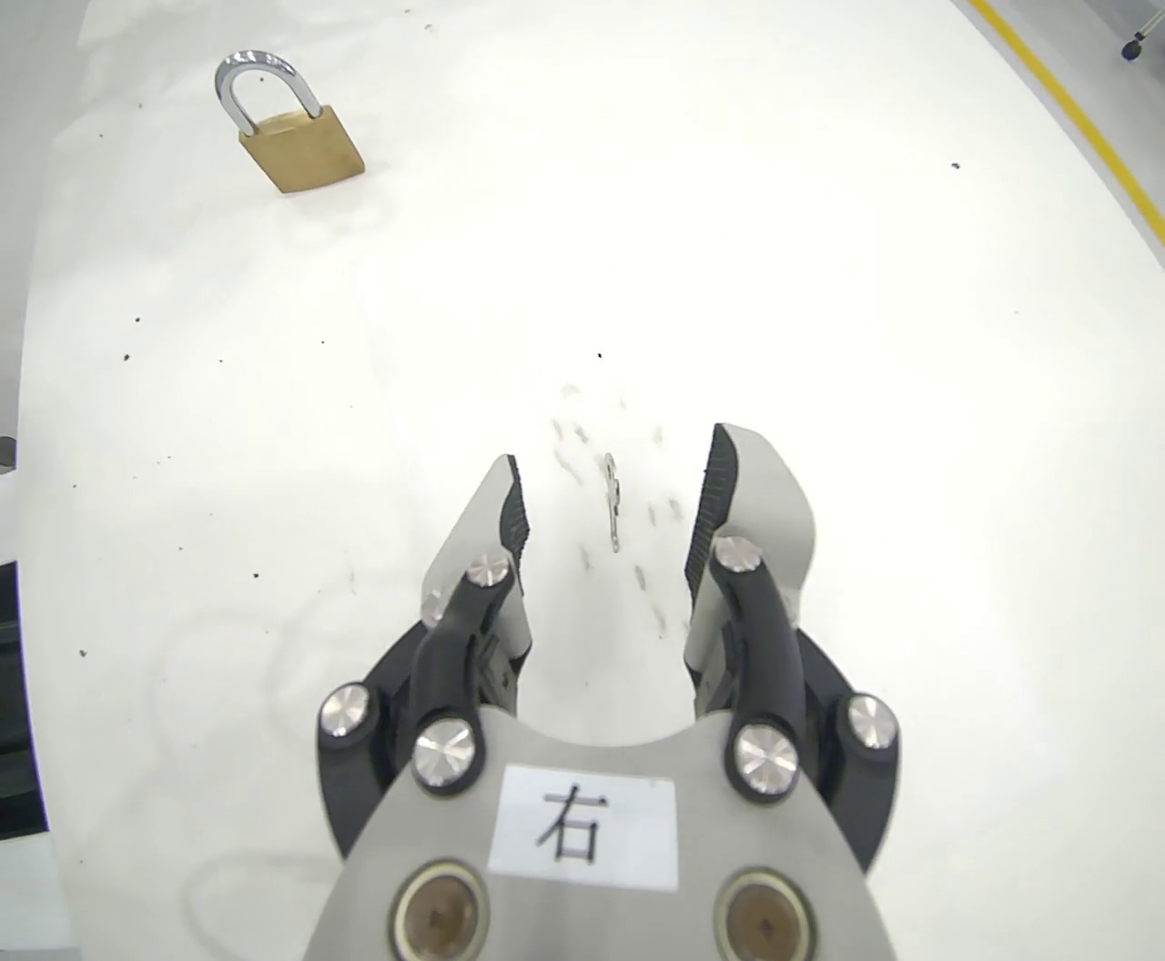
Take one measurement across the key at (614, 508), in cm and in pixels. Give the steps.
True span ≈ 3.8 cm
Edge pixels: (609, 453), (619, 551)
Span in pixels = √((619 - 609)² + (551 - 453)²) = 99 px
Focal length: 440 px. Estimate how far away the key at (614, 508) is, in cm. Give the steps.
Distance from the camera = focal length × true span / span in pixels = 440 × 3.8 / 99 = 16.9 cm
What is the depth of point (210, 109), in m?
0.241
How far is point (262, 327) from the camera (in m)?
0.198
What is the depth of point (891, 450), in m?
0.168
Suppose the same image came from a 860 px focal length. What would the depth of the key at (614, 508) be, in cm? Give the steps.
Distance from the camera = focal length × true span / span in pixels = 860 × 3.8 / 99 = 33.0 cm
